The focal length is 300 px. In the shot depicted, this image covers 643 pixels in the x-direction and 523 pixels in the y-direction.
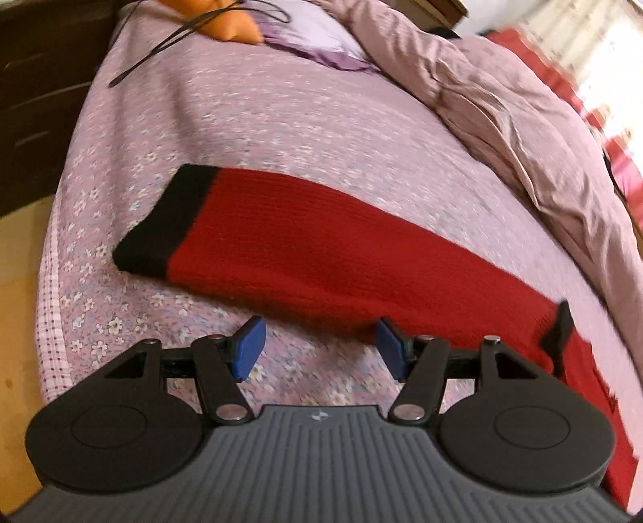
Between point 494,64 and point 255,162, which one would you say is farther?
point 494,64

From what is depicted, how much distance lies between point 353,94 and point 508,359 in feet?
1.574

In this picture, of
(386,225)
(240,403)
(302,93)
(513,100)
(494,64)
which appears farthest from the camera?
(494,64)

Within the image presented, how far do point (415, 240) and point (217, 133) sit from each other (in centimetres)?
20.3

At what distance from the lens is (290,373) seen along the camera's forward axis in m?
0.153

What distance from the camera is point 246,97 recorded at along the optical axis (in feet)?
0.996

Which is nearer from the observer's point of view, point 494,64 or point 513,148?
point 513,148

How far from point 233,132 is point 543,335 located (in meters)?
0.373

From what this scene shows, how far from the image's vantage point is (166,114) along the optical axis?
0.863 ft

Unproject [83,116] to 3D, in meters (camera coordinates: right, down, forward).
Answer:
(-0.315, -0.180, 0.270)

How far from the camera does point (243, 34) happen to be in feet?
1.349

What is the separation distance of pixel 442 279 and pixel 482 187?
0.359 meters

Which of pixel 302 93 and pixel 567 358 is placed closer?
pixel 567 358

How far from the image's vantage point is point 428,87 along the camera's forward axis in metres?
0.631

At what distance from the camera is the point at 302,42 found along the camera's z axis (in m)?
0.516

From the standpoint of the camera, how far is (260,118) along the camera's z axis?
0.288 metres

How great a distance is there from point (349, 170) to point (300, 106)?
120 mm

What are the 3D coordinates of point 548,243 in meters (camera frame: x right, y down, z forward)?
(0.479, -0.018, 0.506)

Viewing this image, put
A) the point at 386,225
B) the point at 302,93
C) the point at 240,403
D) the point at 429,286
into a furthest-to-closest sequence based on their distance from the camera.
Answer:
the point at 302,93 > the point at 386,225 > the point at 429,286 > the point at 240,403

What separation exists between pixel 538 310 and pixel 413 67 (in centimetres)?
63.1

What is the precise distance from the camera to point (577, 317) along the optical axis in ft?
1.280

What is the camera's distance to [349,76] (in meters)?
0.533

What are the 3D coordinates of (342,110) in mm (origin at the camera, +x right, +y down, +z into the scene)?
(28, -198, 387)
